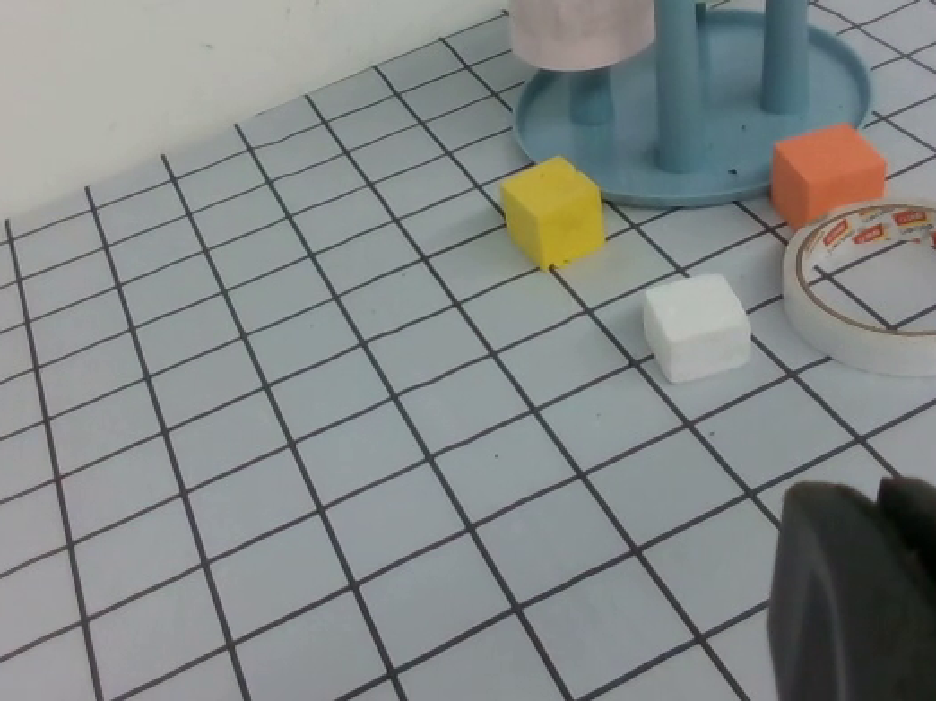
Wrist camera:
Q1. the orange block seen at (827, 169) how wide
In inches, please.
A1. Roughly 1.9 inches.

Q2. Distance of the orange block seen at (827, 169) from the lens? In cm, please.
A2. Roughly 48.0 centimeters.

